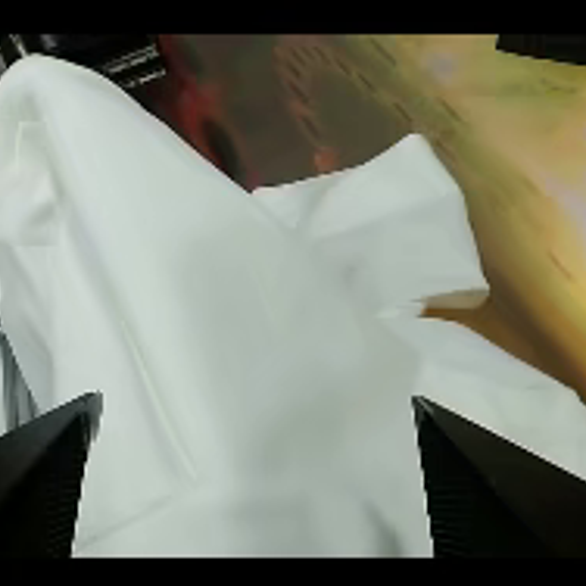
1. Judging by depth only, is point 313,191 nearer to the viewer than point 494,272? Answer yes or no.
No.
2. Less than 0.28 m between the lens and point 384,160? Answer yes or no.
No.
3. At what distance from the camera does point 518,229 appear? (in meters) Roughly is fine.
0.54
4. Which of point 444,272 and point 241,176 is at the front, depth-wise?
point 444,272
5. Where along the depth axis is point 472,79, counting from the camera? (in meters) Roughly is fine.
0.67
